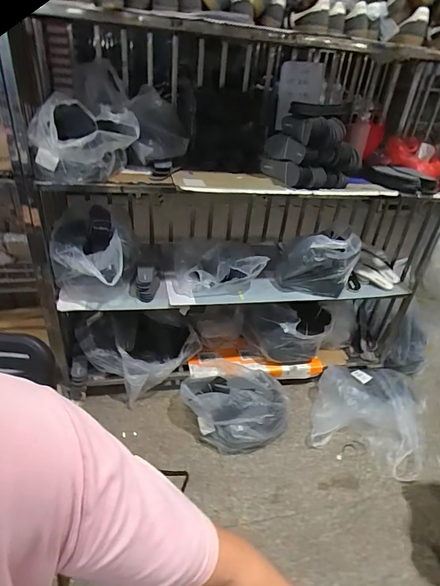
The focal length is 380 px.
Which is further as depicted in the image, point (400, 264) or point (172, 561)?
point (400, 264)

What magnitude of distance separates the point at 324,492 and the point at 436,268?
38.46 inches

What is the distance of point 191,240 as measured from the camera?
1.644 meters

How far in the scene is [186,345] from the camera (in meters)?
1.677

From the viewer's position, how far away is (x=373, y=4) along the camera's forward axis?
1.212 m

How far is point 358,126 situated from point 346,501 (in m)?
1.500

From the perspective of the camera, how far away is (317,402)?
1.652 m

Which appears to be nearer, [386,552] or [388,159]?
[386,552]

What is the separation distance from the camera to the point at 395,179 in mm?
1344

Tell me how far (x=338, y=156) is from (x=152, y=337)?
43.55 inches

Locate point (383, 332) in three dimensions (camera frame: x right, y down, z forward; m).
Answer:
(0.819, 0.198, 1.884)

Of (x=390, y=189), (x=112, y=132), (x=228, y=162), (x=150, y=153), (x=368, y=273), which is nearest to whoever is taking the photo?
(x=112, y=132)

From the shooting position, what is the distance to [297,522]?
4.384 feet

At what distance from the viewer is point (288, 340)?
167.3 cm

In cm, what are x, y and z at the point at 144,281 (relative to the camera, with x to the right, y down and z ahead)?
(-28.1, -4.3, 140.4)

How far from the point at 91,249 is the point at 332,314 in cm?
108.4

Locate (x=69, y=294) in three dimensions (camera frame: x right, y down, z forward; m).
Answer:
(-0.541, 0.004, 1.356)

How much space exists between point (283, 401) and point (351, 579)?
2.006 ft

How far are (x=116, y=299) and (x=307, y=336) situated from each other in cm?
83.9

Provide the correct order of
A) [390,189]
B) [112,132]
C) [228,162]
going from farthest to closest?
[228,162]
[390,189]
[112,132]

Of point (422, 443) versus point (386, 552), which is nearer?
point (386, 552)

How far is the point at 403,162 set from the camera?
157.4 cm

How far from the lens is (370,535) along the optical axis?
1.306 meters
